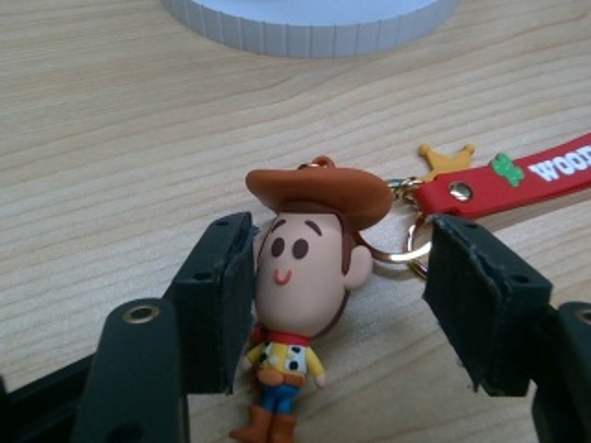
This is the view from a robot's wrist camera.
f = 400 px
**Question:** So which is further, the surface at (x=207, y=167) or the surface at (x=505, y=375)? Tell me briefly.
**Answer:** It's the surface at (x=207, y=167).

**Question:** farther from camera: the cowboy figure keychain near (x=303, y=277) or the surface at (x=231, y=174)? Tell me briefly.
**Answer:** The surface at (x=231, y=174) is the farther one.

**Question:** depth from camera for the surface at (x=409, y=301)
Tell me briefly.
**Answer:** The camera is 119 mm from the surface at (x=409, y=301).

